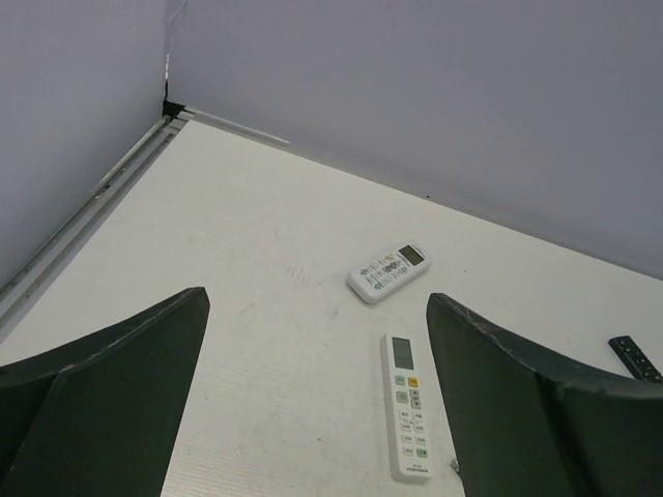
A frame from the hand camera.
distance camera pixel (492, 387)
9.1 centimetres.
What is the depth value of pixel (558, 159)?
63.3 centimetres.
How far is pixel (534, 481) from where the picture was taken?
7.5 centimetres.
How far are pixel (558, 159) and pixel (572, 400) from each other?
67.7 centimetres.
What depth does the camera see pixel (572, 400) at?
6.2 centimetres.
